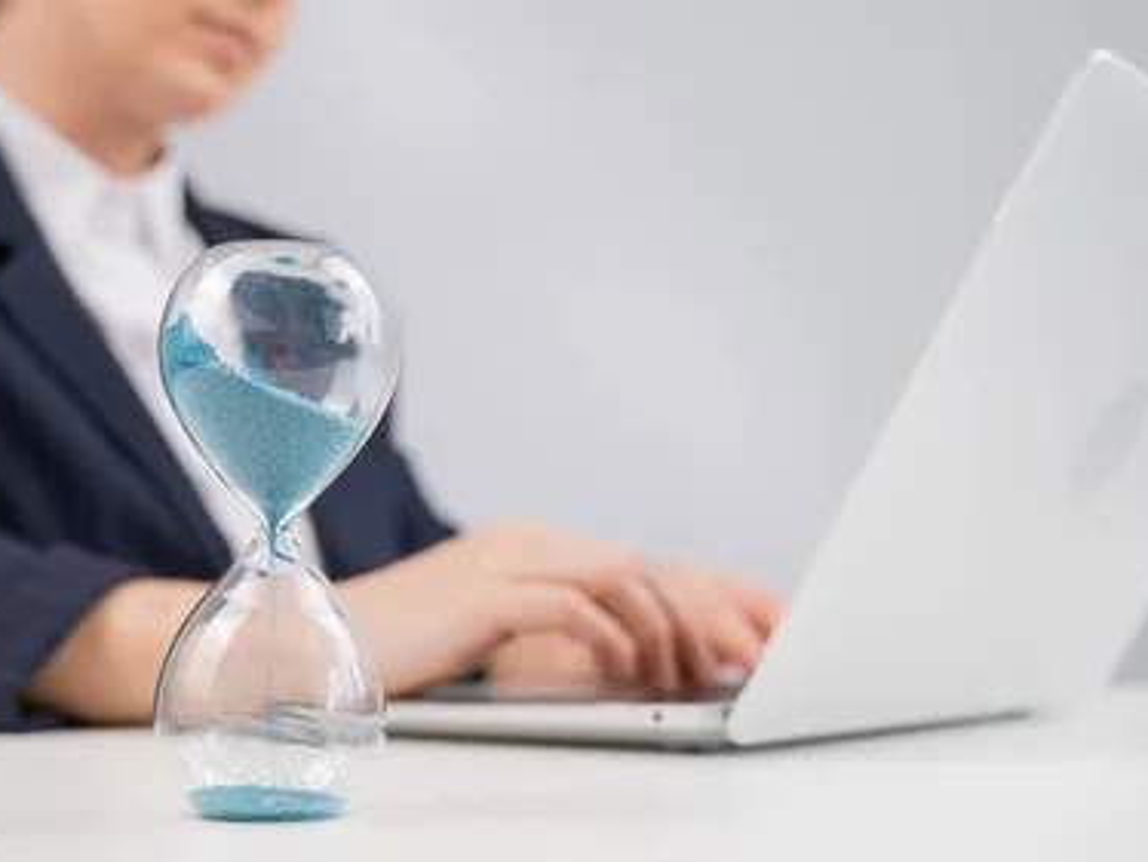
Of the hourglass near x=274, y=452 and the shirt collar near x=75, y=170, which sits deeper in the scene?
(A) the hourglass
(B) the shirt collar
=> (B) the shirt collar
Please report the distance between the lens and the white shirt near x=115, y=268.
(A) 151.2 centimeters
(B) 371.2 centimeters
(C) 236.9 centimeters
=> (A) 151.2 centimeters
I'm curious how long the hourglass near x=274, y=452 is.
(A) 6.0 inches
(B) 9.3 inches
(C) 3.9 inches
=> (A) 6.0 inches
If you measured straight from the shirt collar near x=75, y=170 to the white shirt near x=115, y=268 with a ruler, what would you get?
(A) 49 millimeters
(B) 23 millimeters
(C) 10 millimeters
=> (A) 49 millimeters
